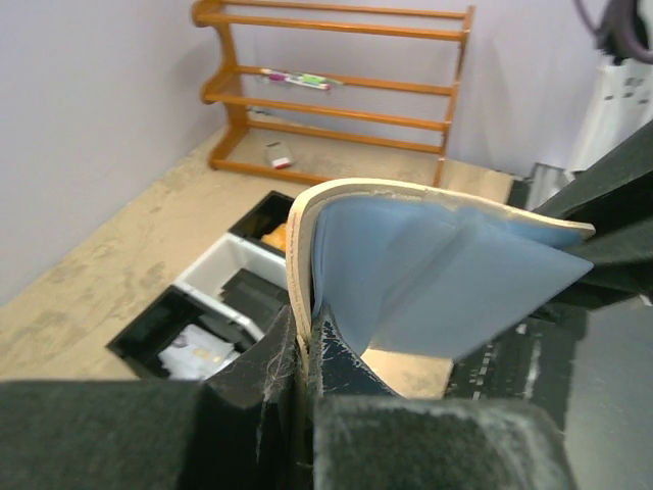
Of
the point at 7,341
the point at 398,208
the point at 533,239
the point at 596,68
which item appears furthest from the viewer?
the point at 596,68

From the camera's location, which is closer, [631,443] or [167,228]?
[631,443]

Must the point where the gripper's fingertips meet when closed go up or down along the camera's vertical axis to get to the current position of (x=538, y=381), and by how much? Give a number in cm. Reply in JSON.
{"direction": "down", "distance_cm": 15.6}

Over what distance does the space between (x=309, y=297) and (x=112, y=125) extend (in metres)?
0.783

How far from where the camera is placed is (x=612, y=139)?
479mm

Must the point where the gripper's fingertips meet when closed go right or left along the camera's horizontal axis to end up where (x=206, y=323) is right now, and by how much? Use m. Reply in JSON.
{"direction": "left", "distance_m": 0.175}

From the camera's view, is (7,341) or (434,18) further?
(434,18)

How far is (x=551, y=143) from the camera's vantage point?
0.808 m

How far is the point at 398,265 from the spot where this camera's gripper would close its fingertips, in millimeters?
38

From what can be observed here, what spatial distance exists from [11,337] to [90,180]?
29.8 cm

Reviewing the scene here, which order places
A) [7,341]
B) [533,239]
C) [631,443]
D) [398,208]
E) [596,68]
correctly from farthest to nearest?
[596,68], [7,341], [631,443], [533,239], [398,208]

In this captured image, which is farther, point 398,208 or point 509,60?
point 509,60

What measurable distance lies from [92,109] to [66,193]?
0.156 metres

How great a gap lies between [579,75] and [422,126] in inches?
11.76

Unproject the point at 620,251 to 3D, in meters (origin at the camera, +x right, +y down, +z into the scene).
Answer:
(0.115, 0.001, 0.156)

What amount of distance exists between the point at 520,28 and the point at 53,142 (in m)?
0.826

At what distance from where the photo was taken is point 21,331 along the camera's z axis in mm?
627

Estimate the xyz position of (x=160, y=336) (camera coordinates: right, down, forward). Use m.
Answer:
(-0.251, 0.129, 0.580)

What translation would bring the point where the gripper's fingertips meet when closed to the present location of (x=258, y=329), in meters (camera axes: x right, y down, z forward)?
(-0.100, 0.095, 0.442)

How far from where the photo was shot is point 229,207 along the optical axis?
80.5cm

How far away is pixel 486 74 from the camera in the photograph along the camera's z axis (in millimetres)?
771

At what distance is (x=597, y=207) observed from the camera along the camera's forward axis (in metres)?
0.165

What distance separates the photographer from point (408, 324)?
0.601 feet

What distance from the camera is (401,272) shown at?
154mm

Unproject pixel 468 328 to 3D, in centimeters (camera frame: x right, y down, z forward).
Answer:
(6.5, 3.8, 18.7)

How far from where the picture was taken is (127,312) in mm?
642

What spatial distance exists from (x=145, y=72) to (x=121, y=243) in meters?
0.336
